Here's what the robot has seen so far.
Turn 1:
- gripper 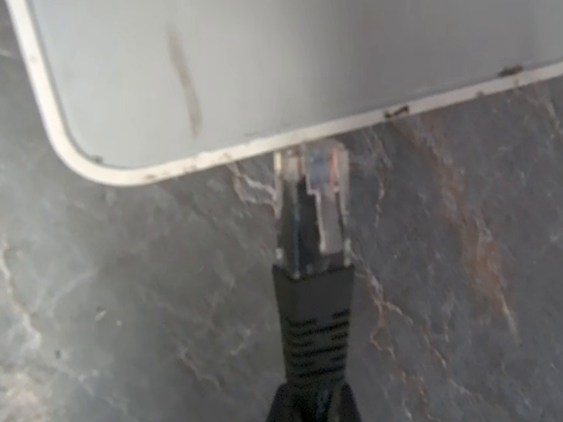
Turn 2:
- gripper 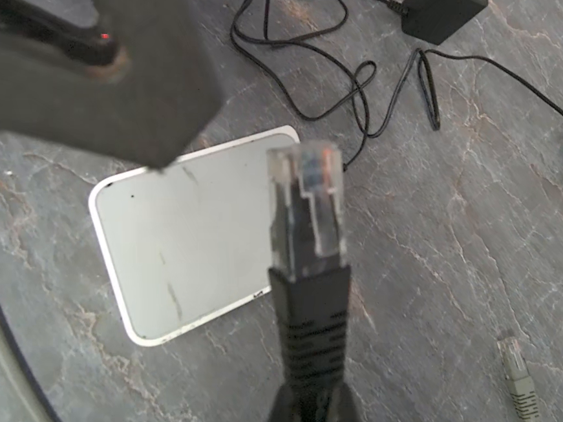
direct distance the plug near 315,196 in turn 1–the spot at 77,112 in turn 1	4 centimetres.
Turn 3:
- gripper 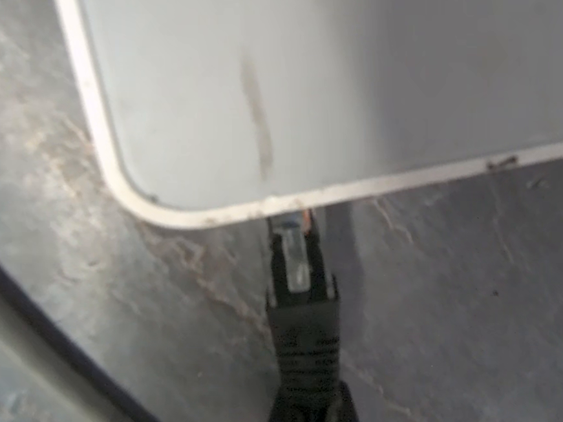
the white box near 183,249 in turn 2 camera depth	20 centimetres.
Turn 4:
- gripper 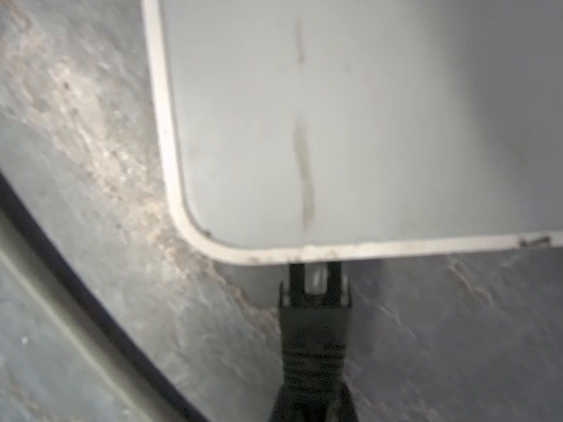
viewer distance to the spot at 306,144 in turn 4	7 centimetres.
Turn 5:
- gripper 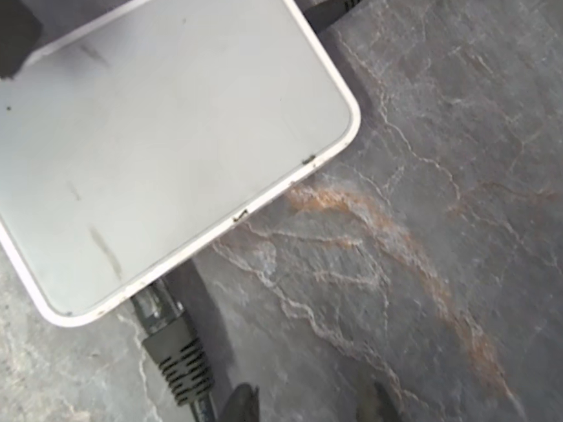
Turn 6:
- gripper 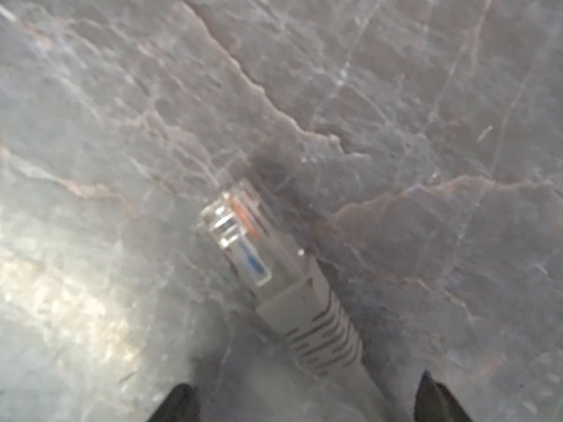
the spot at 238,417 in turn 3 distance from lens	10 centimetres.
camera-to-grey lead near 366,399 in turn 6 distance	10 centimetres.
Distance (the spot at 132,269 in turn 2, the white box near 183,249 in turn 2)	2 centimetres.
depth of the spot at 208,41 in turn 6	8 centimetres.
